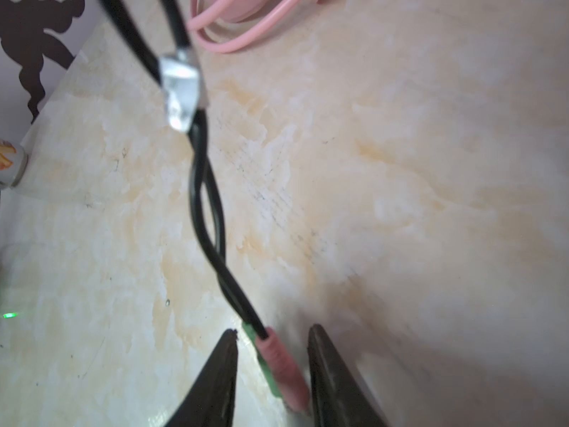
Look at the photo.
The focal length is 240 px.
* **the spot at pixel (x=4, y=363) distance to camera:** 21.4 centimetres.
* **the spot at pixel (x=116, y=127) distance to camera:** 22.7 centimetres.
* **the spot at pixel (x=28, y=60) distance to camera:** 36.5 centimetres.
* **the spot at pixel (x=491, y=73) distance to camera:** 9.6 centimetres.
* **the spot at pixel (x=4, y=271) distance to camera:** 26.7 centimetres.
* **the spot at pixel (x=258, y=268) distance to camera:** 12.1 centimetres.
